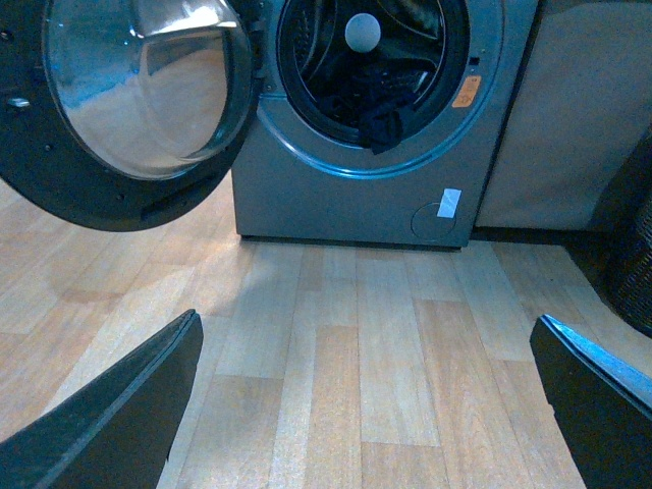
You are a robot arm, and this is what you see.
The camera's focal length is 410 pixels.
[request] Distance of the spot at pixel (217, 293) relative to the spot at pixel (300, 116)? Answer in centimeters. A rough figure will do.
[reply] 45 centimeters
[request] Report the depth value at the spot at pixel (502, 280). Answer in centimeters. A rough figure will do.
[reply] 104 centimeters
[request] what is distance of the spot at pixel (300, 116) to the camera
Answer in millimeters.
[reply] 924 millimeters
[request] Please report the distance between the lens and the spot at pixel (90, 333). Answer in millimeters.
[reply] 819 millimeters
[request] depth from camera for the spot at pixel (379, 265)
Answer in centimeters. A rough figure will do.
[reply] 105 centimeters
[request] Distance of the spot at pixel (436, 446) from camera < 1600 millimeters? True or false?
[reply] True
